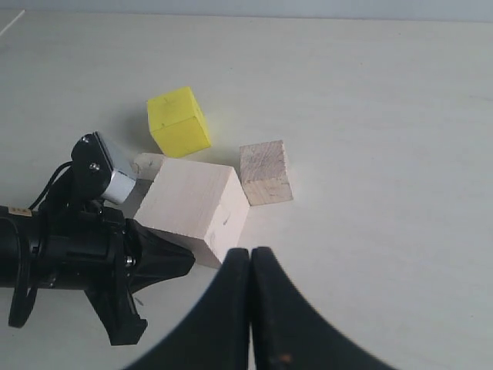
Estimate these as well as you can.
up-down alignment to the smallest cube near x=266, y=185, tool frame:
down 8 cm
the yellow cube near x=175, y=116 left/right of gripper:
left
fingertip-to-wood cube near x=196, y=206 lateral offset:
left 5 cm
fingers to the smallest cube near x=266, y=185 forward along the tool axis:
27 cm
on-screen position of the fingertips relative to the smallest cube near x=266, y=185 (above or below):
below
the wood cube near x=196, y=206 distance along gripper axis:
22 cm
